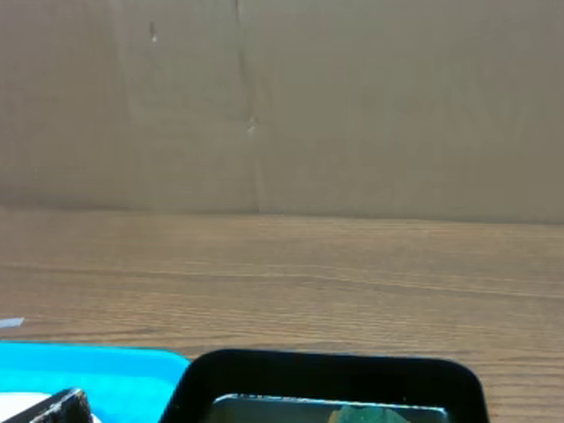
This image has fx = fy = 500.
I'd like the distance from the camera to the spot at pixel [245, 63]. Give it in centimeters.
Around 58.0 cm.
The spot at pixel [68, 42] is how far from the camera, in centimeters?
Around 61.5 cm.
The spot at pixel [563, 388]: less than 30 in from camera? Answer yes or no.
Yes.
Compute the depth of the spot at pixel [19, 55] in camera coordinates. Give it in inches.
Around 25.1 in.
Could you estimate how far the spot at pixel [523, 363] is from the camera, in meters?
Around 0.358 m.
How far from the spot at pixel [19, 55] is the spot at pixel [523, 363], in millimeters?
Around 646 mm.
